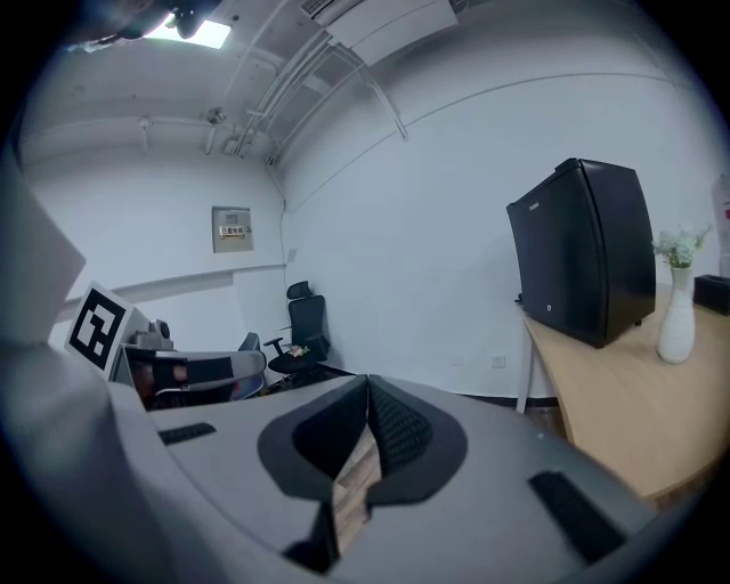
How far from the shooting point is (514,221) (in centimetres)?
55.7

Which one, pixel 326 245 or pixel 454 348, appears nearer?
pixel 454 348

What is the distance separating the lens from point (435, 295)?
114.2 cm

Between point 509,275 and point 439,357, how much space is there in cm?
73.9

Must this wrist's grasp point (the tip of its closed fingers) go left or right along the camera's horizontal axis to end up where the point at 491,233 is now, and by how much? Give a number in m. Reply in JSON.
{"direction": "right", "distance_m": 0.723}

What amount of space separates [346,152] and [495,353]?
6.783ft

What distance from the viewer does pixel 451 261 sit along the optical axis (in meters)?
1.038

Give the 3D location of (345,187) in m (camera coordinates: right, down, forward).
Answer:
(-0.224, -0.971, 1.461)

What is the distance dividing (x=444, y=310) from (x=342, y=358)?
1290mm

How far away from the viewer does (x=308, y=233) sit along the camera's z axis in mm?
1889

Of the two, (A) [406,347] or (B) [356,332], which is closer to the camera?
(A) [406,347]

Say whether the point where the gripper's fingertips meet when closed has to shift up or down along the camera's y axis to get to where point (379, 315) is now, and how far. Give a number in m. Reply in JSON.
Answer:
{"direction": "down", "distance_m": 0.152}

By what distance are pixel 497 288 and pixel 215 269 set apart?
2.541 metres

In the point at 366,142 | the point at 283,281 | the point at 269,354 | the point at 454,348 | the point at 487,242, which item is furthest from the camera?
the point at 283,281

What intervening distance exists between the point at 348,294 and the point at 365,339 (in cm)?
45.7

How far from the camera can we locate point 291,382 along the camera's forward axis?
75.05 inches

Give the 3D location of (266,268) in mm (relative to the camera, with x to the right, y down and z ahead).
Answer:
(-1293, -288, 1976)

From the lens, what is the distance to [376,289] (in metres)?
1.433

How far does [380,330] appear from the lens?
58.36 inches

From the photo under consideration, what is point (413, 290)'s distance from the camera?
4.051 feet

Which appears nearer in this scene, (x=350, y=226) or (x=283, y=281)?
(x=350, y=226)

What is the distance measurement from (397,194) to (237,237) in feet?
6.102

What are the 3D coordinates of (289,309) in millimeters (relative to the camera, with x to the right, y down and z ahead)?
(-996, 228, 2030)

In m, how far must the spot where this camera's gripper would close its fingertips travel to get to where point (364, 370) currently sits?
1.769

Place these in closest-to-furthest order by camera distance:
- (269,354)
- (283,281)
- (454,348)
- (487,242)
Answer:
1. (487,242)
2. (454,348)
3. (269,354)
4. (283,281)

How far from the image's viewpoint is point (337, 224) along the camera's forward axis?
159.0cm

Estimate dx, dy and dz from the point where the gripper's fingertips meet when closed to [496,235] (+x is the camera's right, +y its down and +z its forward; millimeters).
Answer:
(750, -379, 738)
